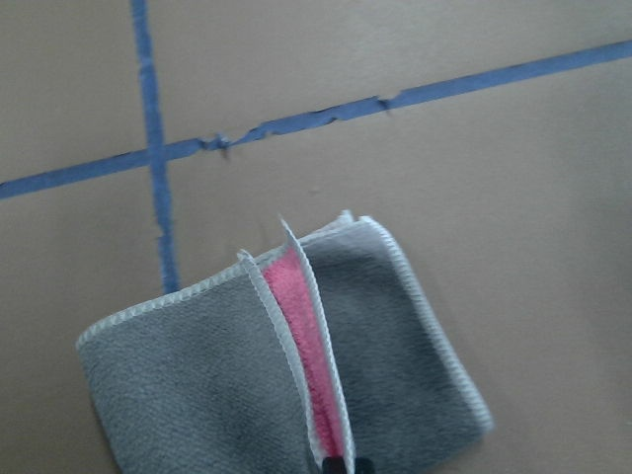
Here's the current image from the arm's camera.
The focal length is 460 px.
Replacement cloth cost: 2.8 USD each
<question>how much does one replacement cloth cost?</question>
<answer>One replacement cloth costs 2.8 USD.</answer>
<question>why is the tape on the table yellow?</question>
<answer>The tape isn't yellow, it's blue.</answer>
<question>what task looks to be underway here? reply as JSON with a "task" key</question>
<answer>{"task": "handling or folding cloth on a table"}</answer>
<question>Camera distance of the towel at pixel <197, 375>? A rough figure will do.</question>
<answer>21 centimeters</answer>
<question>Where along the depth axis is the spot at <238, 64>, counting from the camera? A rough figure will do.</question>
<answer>27 centimeters</answer>
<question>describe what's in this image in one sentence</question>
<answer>A wrist-camera view of gray cloth with light stitched edges and a pink strip showing in a fold, lying on a brownish surface marked with crossing lines of blue tape.</answer>
